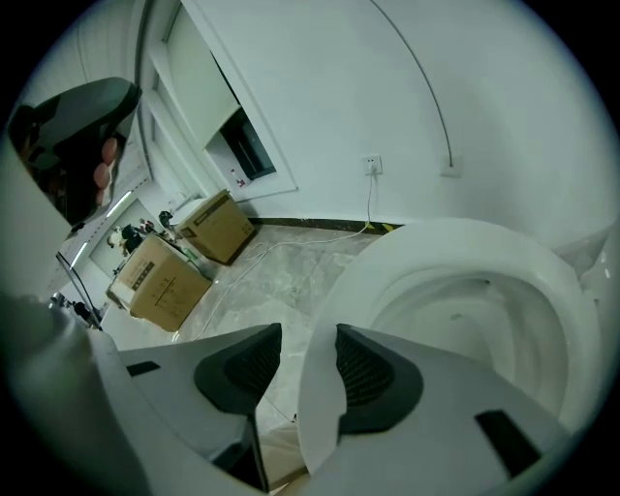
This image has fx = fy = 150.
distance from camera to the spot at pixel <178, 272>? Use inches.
Estimated at 36.2in.

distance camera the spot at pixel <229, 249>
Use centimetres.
It's 123.8cm away.

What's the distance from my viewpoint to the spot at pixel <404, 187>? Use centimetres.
Its depth is about 56.9cm.

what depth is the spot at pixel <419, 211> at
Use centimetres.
About 59.9cm.

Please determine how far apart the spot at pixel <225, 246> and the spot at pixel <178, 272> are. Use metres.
Roughly 0.448m in a straight line.

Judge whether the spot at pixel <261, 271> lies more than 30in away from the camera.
yes

